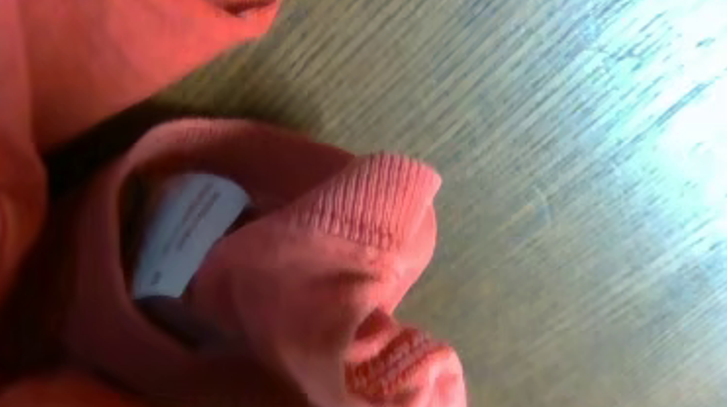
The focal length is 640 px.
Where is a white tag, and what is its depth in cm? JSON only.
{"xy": [200, 204], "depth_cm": 13.3}
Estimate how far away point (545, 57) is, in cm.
14.0
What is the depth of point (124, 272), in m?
0.13
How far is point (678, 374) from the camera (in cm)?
18.3
